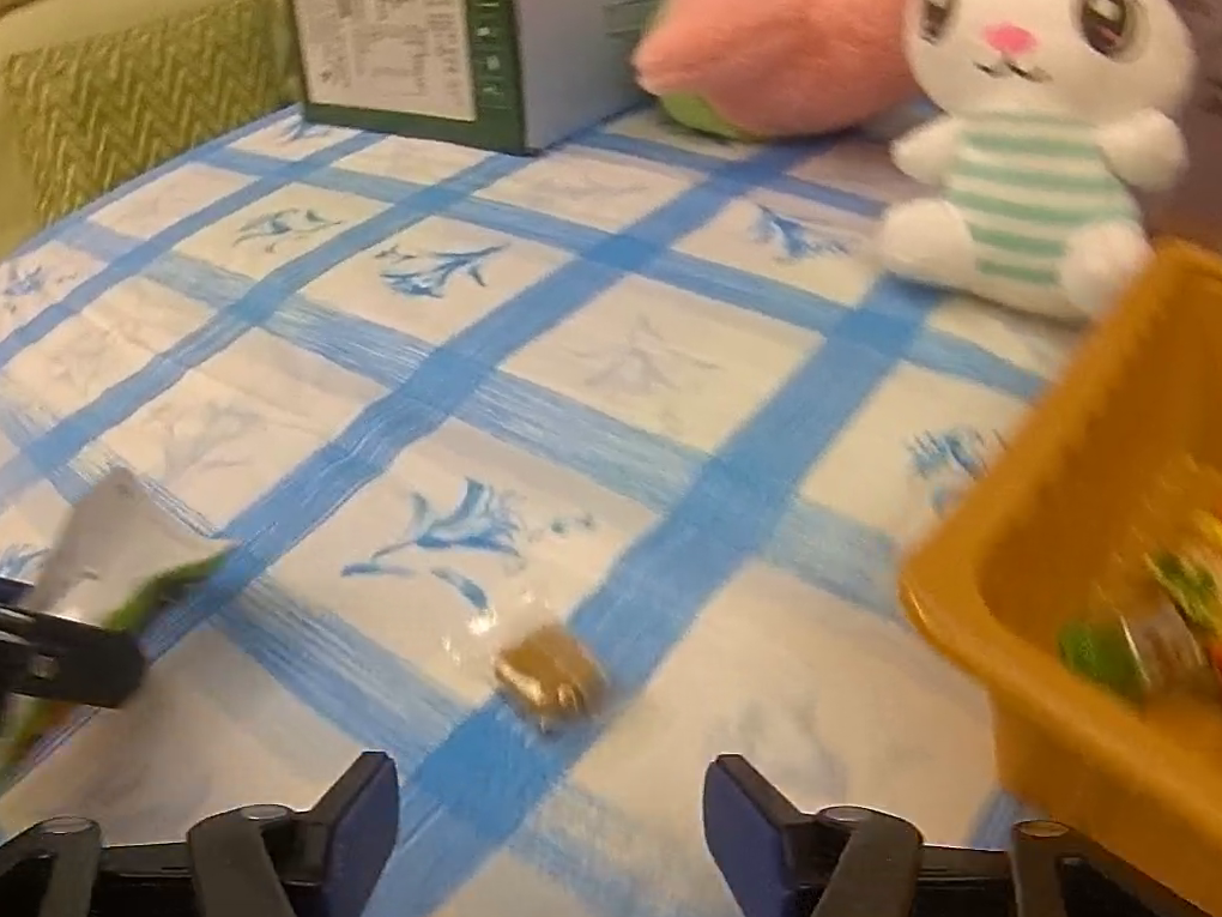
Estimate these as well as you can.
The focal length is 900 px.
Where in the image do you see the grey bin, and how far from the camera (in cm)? not in frame
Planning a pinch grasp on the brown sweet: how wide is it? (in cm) about 2.6 centimeters
